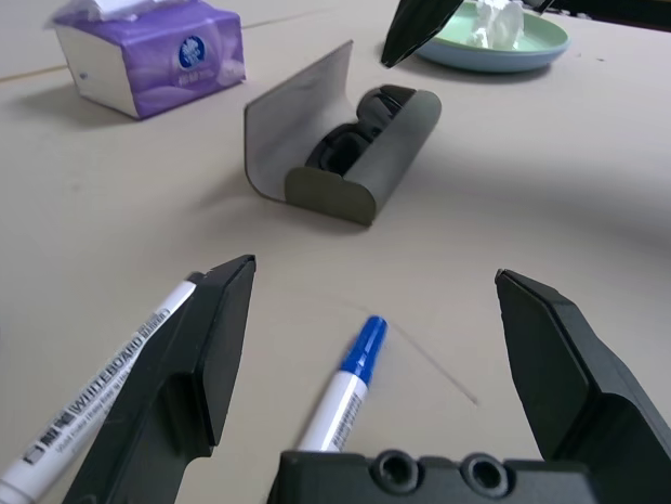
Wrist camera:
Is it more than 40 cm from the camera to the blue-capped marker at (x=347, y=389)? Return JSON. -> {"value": false}
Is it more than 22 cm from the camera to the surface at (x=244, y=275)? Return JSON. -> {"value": false}
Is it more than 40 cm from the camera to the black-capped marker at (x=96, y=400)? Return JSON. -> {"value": false}
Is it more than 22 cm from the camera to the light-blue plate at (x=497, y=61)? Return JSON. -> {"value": true}
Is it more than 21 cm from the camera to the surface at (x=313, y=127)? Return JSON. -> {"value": true}
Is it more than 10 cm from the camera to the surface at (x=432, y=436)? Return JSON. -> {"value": true}
